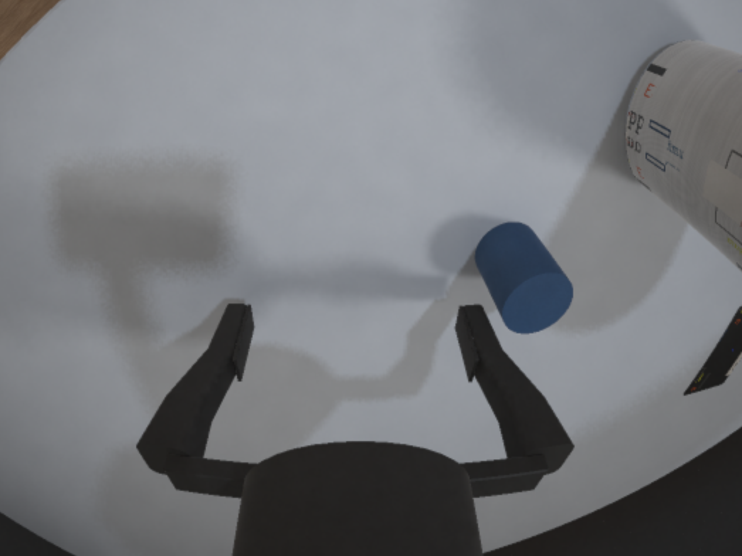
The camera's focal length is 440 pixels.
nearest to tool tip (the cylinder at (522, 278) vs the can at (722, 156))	The cylinder
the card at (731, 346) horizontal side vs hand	Right
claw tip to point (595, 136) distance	4.4 inches
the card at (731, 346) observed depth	8.7 inches
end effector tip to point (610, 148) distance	4.6 inches
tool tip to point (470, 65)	3.8 inches
